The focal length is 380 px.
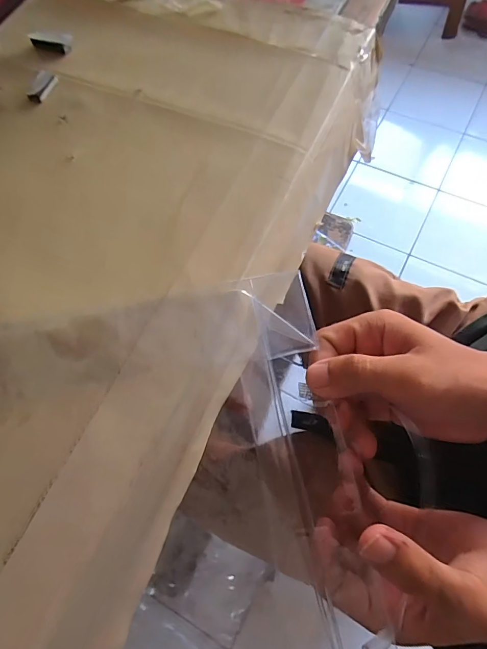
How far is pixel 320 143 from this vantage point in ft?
0.952

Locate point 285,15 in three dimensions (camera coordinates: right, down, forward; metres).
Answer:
(0.038, -0.278, 0.340)

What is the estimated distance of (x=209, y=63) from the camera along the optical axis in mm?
317

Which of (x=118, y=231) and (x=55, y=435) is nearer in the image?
(x=55, y=435)

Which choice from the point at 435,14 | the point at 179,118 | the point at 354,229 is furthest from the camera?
the point at 435,14

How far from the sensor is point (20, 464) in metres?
0.205

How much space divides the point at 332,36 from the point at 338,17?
2.7 cm

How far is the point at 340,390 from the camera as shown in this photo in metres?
0.207

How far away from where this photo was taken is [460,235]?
1439 millimetres

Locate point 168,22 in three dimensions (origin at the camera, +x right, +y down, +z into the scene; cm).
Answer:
(-6.8, -27.6, 34.6)

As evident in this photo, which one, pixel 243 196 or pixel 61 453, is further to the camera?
pixel 243 196

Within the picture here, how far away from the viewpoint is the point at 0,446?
0.689ft

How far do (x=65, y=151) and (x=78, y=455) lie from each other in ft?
0.750

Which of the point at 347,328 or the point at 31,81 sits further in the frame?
the point at 31,81

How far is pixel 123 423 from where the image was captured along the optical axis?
0.690ft

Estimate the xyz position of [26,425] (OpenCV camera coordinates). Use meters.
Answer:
(-0.122, 0.057, 0.212)

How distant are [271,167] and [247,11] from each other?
0.187 meters

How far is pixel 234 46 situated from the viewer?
32.6cm

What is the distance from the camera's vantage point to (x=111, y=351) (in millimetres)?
223

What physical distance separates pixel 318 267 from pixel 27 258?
0.296 metres

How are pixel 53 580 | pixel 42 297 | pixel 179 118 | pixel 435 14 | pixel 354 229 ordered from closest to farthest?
pixel 53 580
pixel 42 297
pixel 179 118
pixel 354 229
pixel 435 14

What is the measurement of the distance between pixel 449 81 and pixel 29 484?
231.5 cm

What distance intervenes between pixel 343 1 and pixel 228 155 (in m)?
0.214
